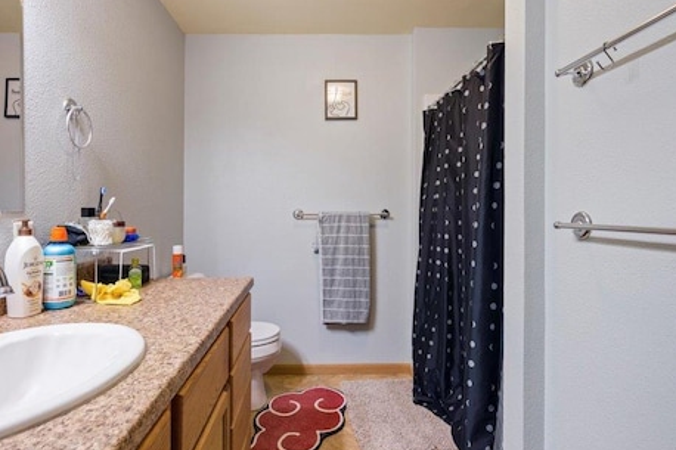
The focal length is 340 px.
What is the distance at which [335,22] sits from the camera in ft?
6.89

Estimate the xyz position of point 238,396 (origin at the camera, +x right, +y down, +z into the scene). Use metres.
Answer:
(-0.33, 0.55, 1.12)

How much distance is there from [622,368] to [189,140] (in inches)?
92.5

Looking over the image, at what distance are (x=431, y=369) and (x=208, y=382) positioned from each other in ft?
4.70

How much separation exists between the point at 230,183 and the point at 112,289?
1.36 m

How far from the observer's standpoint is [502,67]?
1217mm

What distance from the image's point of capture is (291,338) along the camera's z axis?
2.35 m

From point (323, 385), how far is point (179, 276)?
1220 mm

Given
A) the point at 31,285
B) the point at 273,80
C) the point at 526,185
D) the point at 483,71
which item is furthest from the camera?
the point at 273,80

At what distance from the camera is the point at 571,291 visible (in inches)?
37.1

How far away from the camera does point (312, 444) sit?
1.64 metres

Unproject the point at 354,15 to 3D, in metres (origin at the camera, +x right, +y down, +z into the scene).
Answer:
(0.09, -1.27, 2.02)

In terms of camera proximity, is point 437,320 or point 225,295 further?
point 437,320

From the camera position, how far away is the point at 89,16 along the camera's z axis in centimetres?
121

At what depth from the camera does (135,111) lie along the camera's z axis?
5.19ft

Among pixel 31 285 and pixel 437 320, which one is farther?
pixel 437 320

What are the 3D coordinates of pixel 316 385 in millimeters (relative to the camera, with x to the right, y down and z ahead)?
(-147, 993, 2199)

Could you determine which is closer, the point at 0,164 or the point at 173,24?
the point at 0,164

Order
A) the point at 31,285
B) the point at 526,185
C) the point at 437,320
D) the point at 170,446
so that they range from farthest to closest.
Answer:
the point at 437,320 → the point at 526,185 → the point at 31,285 → the point at 170,446

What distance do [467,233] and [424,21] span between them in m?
1.46

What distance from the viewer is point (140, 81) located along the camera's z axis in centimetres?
163

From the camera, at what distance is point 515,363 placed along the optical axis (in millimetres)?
1083

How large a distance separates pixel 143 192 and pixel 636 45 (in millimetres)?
1891
